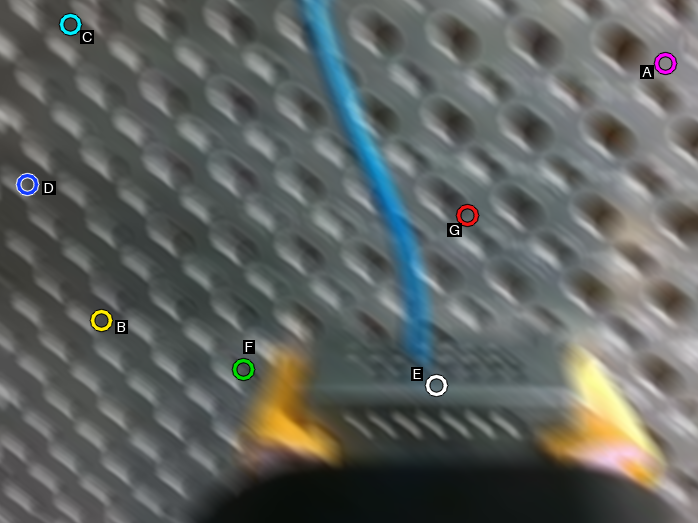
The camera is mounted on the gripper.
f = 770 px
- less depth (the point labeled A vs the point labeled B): The point labeled A.
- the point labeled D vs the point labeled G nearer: The point labeled G.
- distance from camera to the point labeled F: 24.1 cm.
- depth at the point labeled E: 11.7 cm.
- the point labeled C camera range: 22.5 cm.
